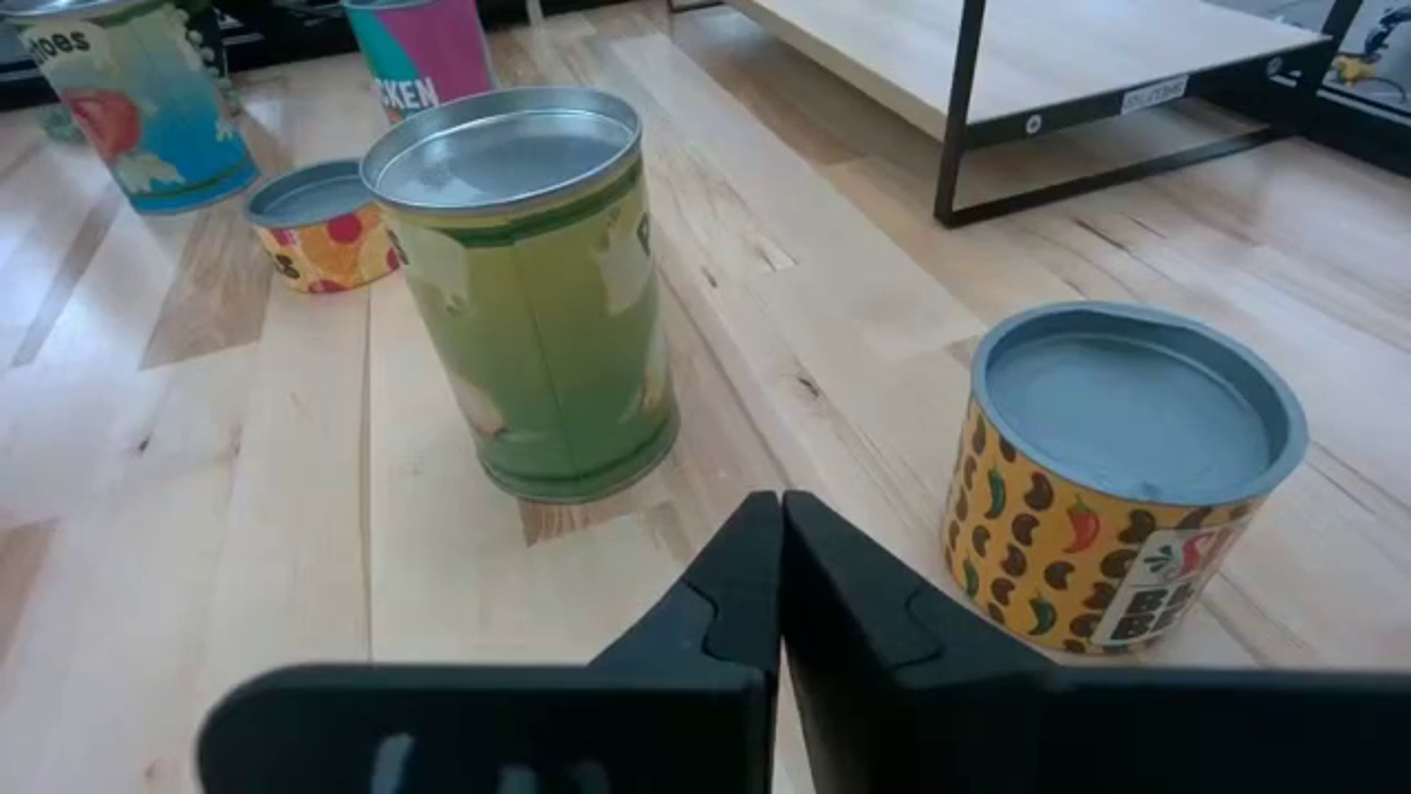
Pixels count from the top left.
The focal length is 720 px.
- nearest pick (the yellow-orange can at (1125, 508), the yellow-green can at (530, 309)): The yellow-orange can.
- the yellow-green can at (530, 309) breadth: 61 mm.
- the yellow-green can at (530, 309) max extent: 117 mm.
